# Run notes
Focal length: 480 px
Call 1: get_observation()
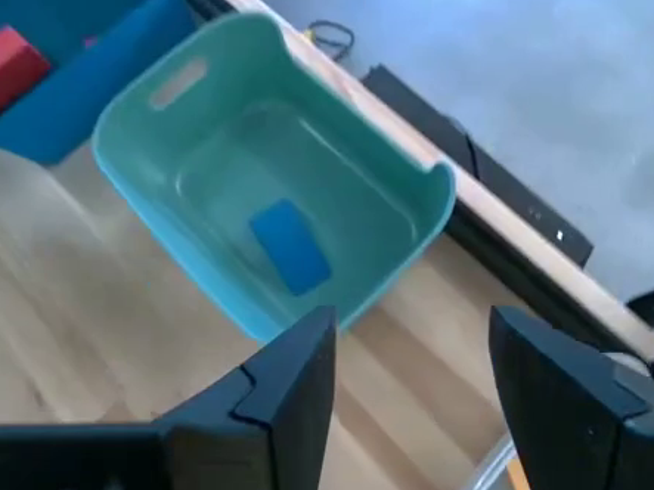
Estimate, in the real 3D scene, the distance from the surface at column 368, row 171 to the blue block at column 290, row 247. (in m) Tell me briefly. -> I'd say 0.080 m.
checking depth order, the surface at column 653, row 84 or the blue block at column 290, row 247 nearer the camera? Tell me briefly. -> The nearer one is the blue block at column 290, row 247.
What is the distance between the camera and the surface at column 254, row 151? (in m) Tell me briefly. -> Somewhere near 0.378 m.
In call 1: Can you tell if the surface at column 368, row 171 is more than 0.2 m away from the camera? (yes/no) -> Yes
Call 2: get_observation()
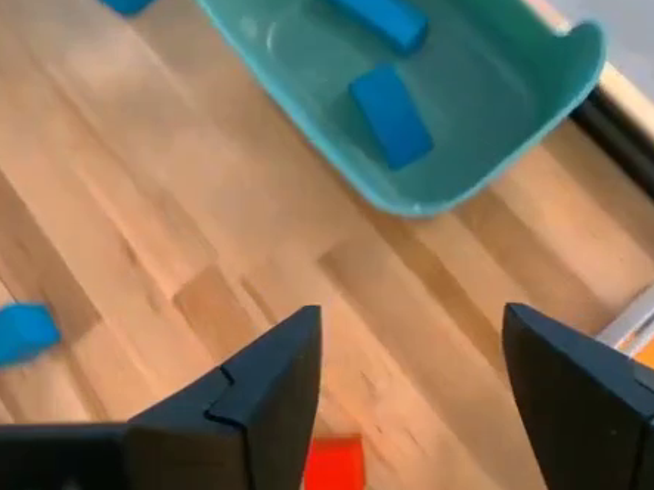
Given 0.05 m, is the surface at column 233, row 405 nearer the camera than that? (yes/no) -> No
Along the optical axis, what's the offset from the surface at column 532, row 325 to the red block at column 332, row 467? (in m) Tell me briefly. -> by 0.179 m
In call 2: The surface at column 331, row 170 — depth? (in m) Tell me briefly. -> The surface at column 331, row 170 sits about 0.325 m away.
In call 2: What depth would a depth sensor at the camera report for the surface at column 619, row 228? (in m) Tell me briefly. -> Looks like 0.282 m.
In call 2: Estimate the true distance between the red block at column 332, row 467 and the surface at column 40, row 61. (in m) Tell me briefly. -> They're about 0.358 m apart.
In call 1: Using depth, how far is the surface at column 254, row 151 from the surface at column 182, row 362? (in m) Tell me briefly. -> My estimate is 0.165 m.
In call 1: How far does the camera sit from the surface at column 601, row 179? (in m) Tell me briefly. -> 1.221 m, roughly.
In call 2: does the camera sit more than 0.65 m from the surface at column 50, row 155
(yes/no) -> No
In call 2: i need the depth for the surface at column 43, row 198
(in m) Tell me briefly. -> Maybe 0.359 m.
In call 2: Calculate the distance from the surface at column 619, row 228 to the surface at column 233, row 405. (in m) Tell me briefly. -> Estimated: 0.294 m.
